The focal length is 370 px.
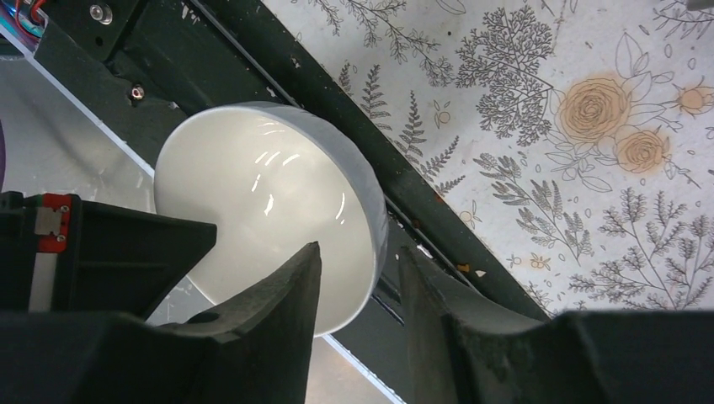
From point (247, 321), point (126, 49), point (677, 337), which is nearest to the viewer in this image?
point (677, 337)

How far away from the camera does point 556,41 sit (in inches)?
8.51

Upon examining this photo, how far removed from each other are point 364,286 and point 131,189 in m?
0.250

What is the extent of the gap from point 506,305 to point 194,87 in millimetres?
291

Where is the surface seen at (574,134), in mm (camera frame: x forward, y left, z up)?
(232, -138, 46)

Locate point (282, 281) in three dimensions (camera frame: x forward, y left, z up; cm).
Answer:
(10.1, 2.2, -2.1)

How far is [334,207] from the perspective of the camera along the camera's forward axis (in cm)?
20.3

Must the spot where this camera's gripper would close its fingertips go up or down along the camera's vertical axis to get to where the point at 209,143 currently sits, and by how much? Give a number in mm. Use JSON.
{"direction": "up", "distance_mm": 48}

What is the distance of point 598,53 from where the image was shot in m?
0.214

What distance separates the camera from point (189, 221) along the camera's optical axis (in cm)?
19.0

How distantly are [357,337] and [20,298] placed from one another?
246 mm

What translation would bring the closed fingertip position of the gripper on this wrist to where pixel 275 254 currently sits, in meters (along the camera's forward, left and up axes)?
(0.069, 0.050, -0.011)

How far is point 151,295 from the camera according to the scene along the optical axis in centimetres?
17.0

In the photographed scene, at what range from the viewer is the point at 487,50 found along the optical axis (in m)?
0.225

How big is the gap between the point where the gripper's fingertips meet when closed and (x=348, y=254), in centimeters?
4.4

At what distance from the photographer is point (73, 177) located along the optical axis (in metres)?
0.316

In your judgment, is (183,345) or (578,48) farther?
(578,48)

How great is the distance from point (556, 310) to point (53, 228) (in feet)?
1.006

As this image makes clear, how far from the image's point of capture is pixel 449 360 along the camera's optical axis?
0.063m

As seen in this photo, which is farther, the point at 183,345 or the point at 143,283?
the point at 143,283

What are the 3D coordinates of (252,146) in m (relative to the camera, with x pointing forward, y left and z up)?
(0.188, 0.056, 0.031)

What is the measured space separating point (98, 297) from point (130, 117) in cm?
18.5

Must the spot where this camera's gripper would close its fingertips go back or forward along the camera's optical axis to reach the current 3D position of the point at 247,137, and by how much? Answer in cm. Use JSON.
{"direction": "forward", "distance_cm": 3.2}

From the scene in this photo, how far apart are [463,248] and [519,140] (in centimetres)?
8.8

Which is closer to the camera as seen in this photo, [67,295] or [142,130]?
[67,295]

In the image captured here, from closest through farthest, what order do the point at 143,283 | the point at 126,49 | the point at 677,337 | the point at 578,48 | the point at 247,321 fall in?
the point at 677,337 → the point at 247,321 → the point at 143,283 → the point at 578,48 → the point at 126,49

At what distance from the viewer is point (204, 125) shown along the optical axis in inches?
6.17
